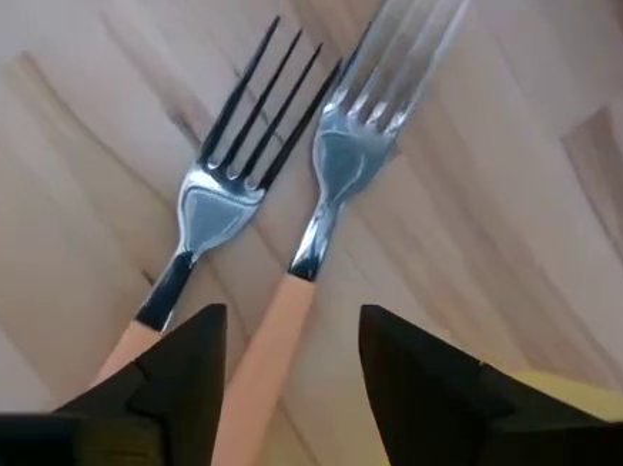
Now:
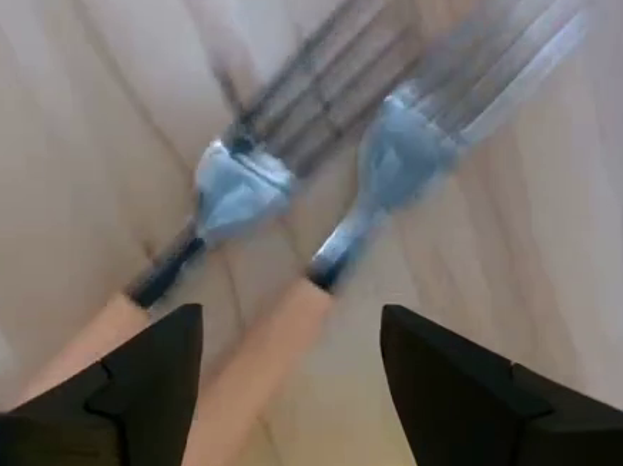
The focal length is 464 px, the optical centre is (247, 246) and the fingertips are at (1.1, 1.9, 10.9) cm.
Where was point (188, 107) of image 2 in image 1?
[156, 151]
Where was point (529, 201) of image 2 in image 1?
[472, 163]
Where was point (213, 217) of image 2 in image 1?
[197, 238]
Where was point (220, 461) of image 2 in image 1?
[241, 462]
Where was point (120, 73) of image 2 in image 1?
[96, 136]
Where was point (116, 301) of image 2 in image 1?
[132, 328]
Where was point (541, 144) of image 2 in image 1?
[468, 113]
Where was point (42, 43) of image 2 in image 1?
[28, 125]
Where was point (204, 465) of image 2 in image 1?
out of view
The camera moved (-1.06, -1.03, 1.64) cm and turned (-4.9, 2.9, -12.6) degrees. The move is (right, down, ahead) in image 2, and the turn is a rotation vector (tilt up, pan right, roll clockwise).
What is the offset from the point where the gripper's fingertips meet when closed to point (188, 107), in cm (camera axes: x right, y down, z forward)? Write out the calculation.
Match in image 1: (156, 151)
Lens distortion: small
Corrected for the turn = (156, 151) rotated by (4.9, -2.9, 12.6) degrees = (157, 87)
Parallax in x = 157 - 188 = -31 px
Pixels from centre = 157 - 247 = -90 px
Depth = (focal length · move right - pixels from centre · move ahead) / parallax = (464 · (-1.06) - (-90) · 1.64) / (-31) = (-491.84 - (-147.6)) / (-31) = -344.24 / (-31) = 11.1 cm
Right of the camera = (x - centre x) · depth / focal length = (188 - 247) · 11.1 / 464 = -1.4 cm
Down from the camera = (y - centre y) · depth / focal length = (107 - 246) · 11.1 / 464 = -3.3 cm
Offset = (right, down, depth) - fingertips = (-1.4, -3.3, 11.1) - (1.1, 1.9, 10.9) = (-2.5, -5.2, 0.2) cm
If I closed now, would that point be between the fingertips? no
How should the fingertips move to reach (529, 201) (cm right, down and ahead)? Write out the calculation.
Match in image 1: (472, 163)
Lens distortion: small
Corrected for the turn = (472, 163) rotated by (4.9, -2.9, 12.6) degrees = (464, 173)
Parallax in x = 464 - 529 = -65 px
Pixels from centre = 464 - 247 = 217 px
Depth = (focal length · move right - pixels from centre · move ahead) / parallax = (464 · (-1.06) - 217 · 1.64) / (-65) = (-491.84 - 355.88) / (-65) = -847.72 / (-65) = 13.0 cm
Right of the camera = (x - centre x) · depth / focal length = (529 - 247) · 13.0 / 464 = 7.9 cm
Down from the camera = (y - centre y) · depth / focal length = (201 - 246) · 13.0 / 464 = -1.3 cm
Offset = (right, down, depth) - fingertips = (7.9, -1.3, 13.0) - (1.1, 1.9, 10.9) = (6.8, -3.2, 2.1) cm
If I closed now, would that point be between the fingertips? no
